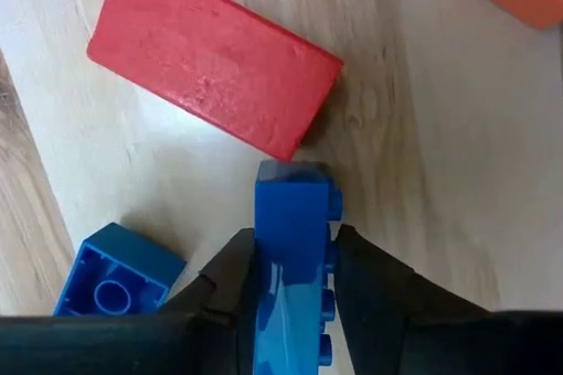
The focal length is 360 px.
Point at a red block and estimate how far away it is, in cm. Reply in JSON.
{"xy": [212, 65], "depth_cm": 8.8}
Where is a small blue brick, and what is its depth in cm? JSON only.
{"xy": [291, 258], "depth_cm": 9.4}
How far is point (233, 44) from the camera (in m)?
0.086
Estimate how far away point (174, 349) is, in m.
0.036
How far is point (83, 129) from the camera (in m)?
0.127
